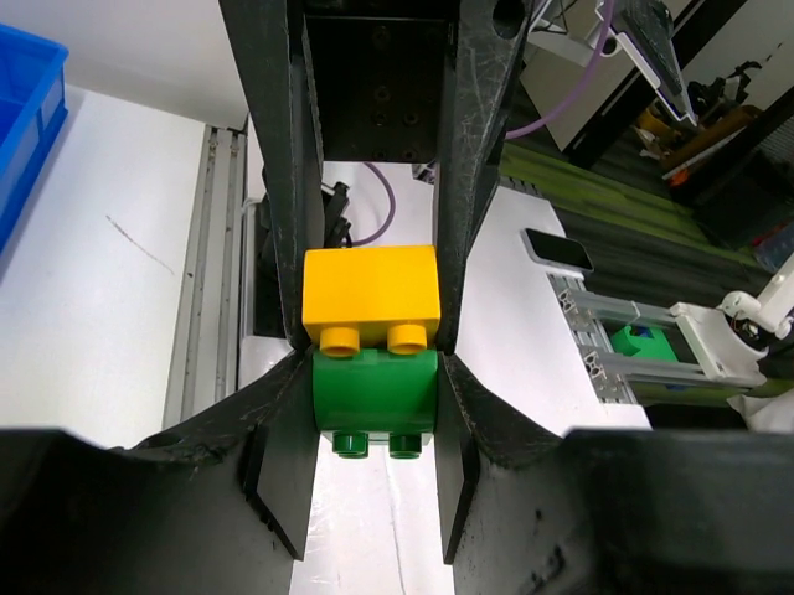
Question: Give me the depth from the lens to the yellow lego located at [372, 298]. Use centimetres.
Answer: 11.2 centimetres

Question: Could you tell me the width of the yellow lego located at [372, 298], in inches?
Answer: 1.2 inches

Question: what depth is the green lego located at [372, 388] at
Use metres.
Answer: 0.123 metres

